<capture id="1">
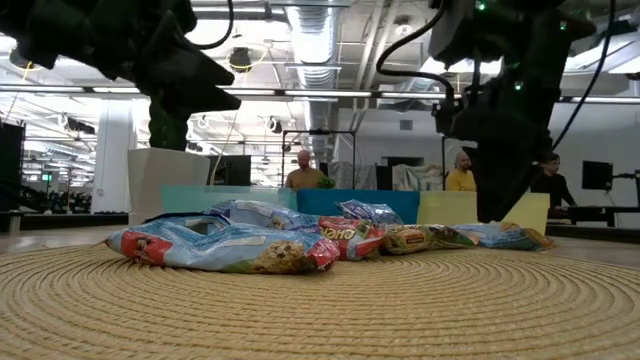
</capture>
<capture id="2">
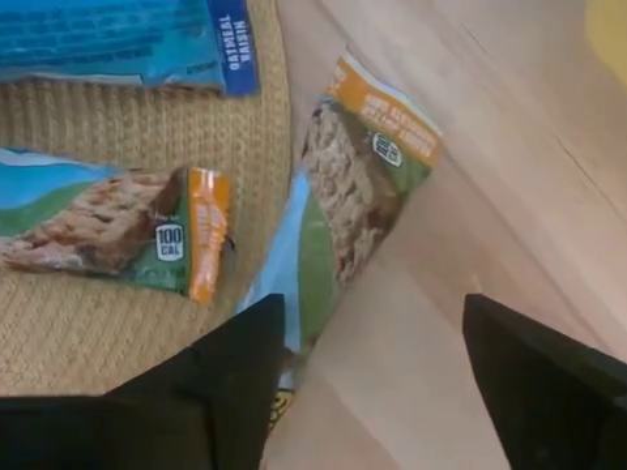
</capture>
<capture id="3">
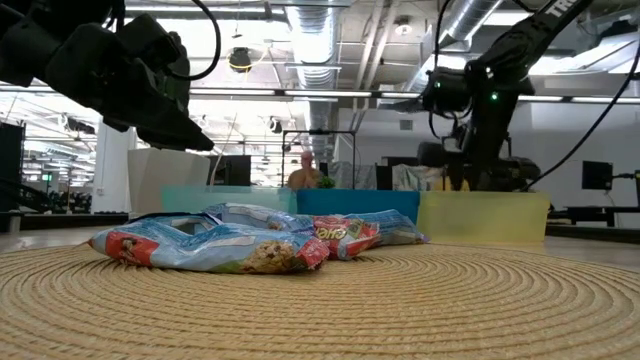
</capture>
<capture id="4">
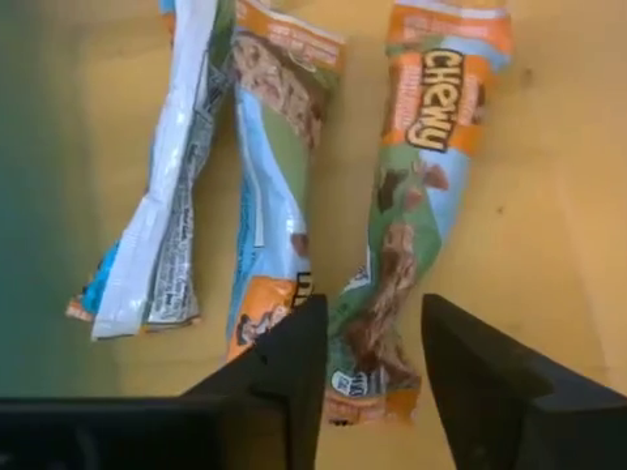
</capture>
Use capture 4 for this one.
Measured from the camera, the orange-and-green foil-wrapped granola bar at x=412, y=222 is 11.2 centimeters away.
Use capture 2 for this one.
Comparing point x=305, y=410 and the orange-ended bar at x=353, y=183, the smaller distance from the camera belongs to the orange-ended bar at x=353, y=183.
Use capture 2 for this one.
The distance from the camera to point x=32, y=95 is 13.3 centimeters.
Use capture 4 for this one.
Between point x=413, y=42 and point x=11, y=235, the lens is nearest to point x=413, y=42.
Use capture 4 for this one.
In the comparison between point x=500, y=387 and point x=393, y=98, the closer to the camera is point x=500, y=387.
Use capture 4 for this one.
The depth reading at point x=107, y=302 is 13.4 centimeters.
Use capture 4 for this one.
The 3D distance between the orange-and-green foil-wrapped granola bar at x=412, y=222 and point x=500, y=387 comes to 5.5 centimeters.
